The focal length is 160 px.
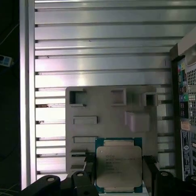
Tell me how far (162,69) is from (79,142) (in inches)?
10.39

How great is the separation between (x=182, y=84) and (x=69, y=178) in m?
0.326

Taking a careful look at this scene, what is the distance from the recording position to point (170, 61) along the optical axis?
38.6 centimetres

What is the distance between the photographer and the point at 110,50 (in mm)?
397

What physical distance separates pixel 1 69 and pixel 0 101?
9.48 inches

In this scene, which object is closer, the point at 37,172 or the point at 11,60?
the point at 37,172

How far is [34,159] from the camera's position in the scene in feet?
1.288

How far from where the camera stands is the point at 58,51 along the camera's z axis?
0.403 meters

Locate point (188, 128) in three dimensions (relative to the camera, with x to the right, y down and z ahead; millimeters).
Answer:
(191, 63, 324)

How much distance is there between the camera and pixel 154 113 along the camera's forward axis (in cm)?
37.7

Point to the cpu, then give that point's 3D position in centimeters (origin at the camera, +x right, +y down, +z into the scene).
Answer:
(118, 165), at (1.9, 6.1, 14.3)

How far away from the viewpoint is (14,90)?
1.241 metres

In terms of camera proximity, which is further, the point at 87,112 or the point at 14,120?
the point at 14,120

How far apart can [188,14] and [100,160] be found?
1.399 feet

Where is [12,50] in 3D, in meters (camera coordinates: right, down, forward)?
(-0.646, -0.355, 1.261)

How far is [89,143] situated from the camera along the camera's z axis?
0.379 meters

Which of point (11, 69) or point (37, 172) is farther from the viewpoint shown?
point (11, 69)

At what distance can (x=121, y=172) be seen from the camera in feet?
0.466
